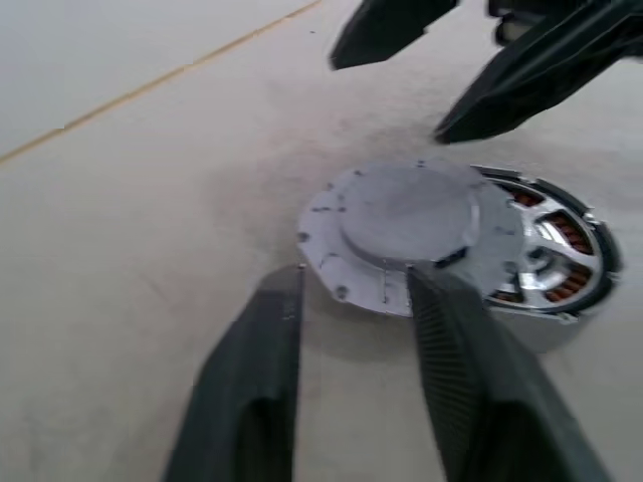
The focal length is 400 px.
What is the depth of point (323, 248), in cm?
16.0
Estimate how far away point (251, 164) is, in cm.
24.2
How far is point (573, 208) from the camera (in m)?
0.18
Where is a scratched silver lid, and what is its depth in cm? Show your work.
Position in the image: (385, 218)
Opposite edges: (301, 249), (521, 226)
Size in the image = sqrt((521 - 301)^2 + (249 - 226)^2) = 221 px
Physical size: about 8.9 cm
Distance = focal length * physical size / size in the image = 400 * 8.9 / 221 = 16.1 cm
